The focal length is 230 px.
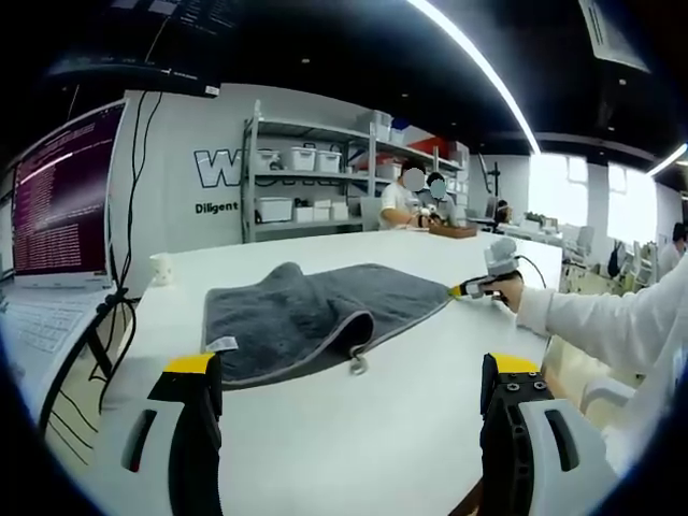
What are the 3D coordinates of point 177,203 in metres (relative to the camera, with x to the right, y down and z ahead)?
(-1.929, -0.612, 2.001)

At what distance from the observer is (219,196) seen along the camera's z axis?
7.646 ft

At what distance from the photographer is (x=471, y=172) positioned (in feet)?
18.289

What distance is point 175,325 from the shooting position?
1.086 feet

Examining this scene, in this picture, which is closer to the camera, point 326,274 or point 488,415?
point 488,415

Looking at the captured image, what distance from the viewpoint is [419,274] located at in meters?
0.675

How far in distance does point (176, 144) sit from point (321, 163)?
177.1 centimetres

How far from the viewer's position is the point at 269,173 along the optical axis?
2030mm

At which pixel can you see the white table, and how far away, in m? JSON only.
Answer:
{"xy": [430, 409], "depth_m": 0.206}

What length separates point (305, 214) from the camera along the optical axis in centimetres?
269.5

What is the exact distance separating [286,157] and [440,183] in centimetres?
174.1

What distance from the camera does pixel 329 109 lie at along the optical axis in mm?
2896

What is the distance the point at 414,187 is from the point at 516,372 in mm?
2003

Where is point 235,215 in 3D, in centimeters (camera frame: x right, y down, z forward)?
(-137.0, -51.6, 251.5)

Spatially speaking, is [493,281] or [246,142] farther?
[246,142]

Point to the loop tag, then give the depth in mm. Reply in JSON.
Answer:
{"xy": [358, 364], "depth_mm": 292}

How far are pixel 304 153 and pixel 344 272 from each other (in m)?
1.960

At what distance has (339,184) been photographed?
3.304m

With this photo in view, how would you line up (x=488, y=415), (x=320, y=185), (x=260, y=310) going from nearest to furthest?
(x=488, y=415), (x=260, y=310), (x=320, y=185)

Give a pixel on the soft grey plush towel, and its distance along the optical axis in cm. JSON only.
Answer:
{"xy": [312, 314], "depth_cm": 37.5}
